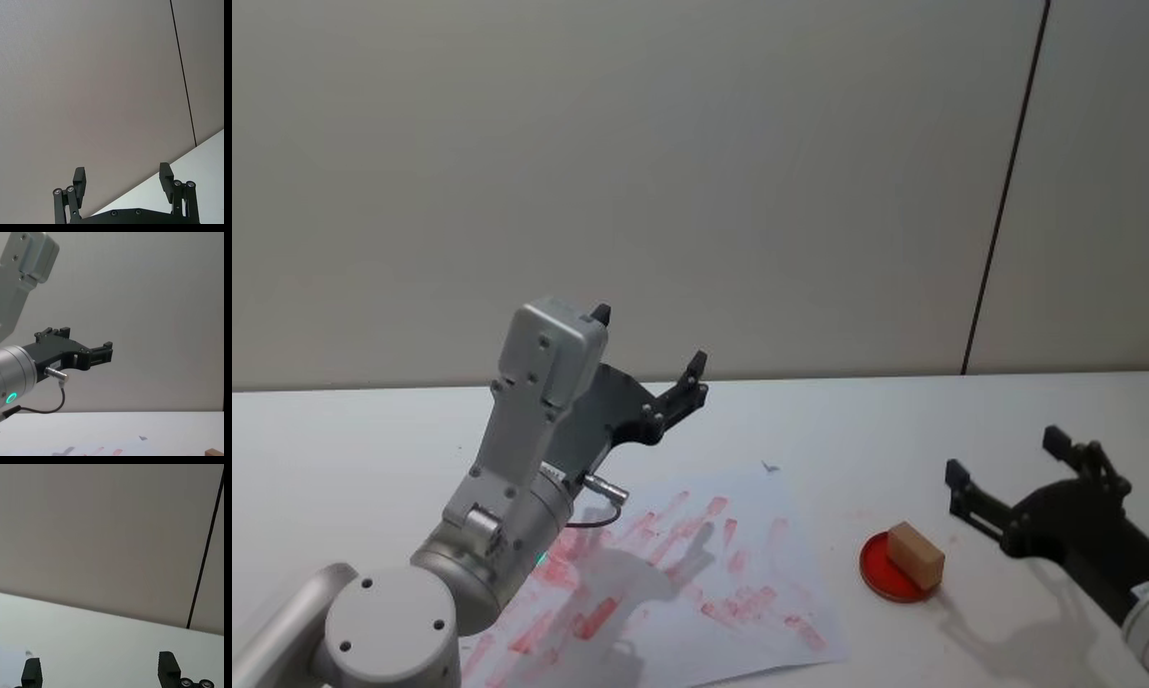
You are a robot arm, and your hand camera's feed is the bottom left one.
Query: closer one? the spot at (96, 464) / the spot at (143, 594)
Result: the spot at (96, 464)
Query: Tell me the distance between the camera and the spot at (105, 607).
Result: roughly 20 in
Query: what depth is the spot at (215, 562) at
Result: roughly 16 in
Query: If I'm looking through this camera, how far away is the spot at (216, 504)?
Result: roughly 15 in
